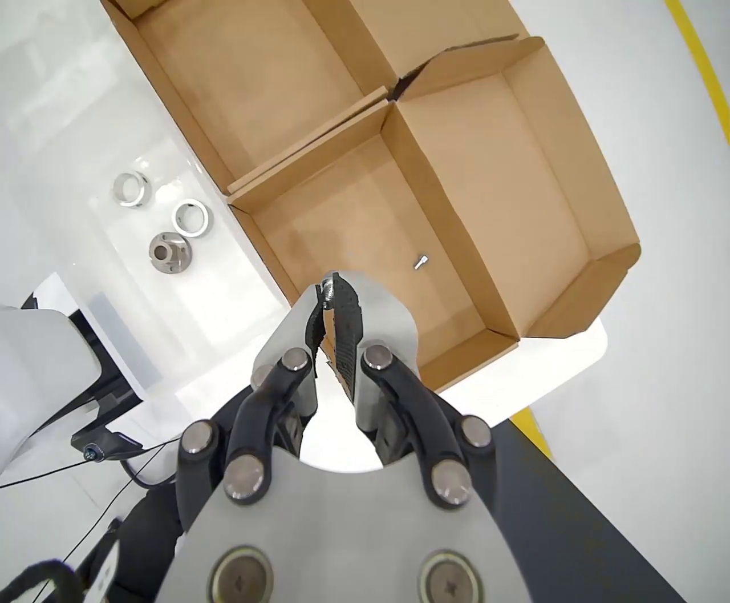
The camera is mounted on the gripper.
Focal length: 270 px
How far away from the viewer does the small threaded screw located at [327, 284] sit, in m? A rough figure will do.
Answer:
0.13 meters.
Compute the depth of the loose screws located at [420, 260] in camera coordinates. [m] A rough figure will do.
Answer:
0.37 meters.
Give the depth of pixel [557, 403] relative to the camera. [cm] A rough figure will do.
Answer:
117 centimeters.
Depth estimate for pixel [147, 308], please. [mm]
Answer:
381 millimeters.
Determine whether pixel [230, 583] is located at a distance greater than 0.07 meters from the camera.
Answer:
No.
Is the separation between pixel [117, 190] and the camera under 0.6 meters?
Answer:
Yes.
